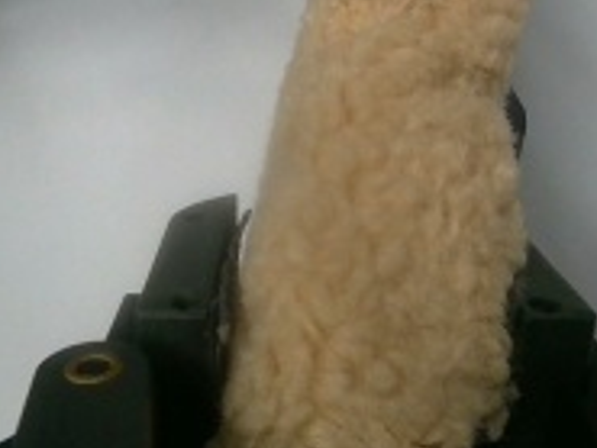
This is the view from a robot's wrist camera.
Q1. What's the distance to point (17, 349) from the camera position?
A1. ~20.7 centimetres

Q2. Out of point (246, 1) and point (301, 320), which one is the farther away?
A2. Point (246, 1)

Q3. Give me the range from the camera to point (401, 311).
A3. ~7.6 centimetres

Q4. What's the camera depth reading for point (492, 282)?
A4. ~7.9 centimetres

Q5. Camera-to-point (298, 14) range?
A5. ~24.6 centimetres

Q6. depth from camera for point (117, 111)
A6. ~23.9 centimetres

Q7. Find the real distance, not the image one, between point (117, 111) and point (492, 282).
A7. ~18.6 centimetres

